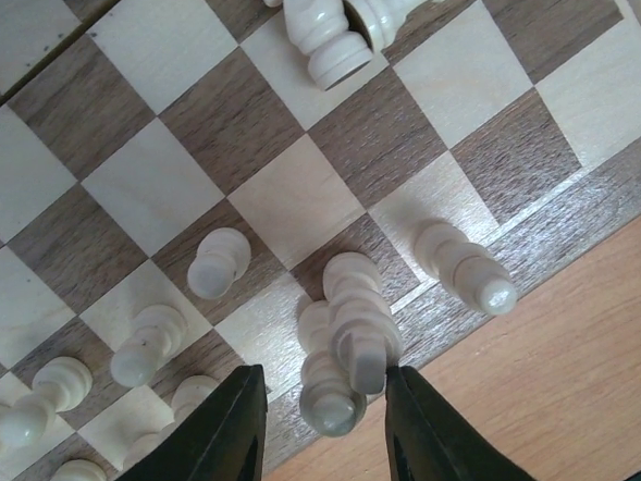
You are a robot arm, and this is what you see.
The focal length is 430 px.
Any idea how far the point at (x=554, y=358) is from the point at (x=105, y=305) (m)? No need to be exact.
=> 0.17 metres
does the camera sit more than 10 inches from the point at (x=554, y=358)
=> no
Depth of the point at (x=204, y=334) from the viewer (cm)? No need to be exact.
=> 14 centimetres
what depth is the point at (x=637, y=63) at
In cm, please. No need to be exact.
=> 12 centimetres
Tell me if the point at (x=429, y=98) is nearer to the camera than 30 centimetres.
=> yes
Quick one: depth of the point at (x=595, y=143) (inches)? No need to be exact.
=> 5 inches
